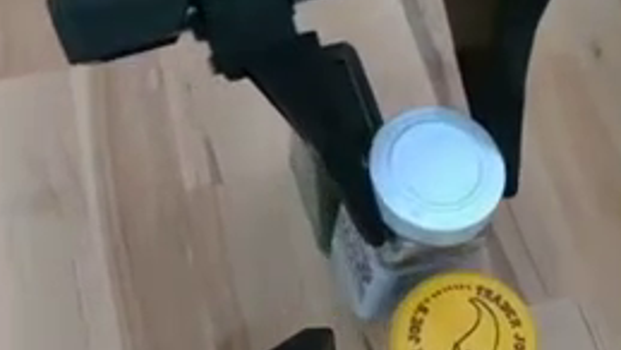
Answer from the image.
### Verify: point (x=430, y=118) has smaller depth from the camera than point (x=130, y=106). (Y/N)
Y

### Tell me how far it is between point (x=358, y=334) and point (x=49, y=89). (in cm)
20.1

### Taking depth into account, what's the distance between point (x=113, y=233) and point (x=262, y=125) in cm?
9.0

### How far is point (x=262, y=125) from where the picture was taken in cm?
41.2

